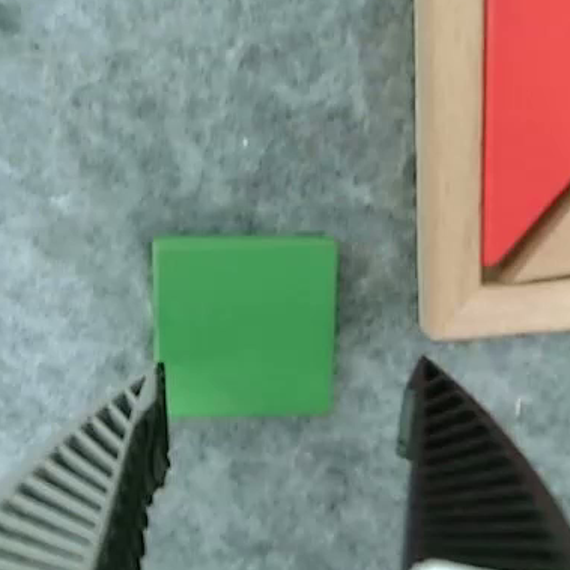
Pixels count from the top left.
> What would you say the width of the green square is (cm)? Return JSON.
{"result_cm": 3.6}
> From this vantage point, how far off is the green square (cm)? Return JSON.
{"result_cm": 13.2}
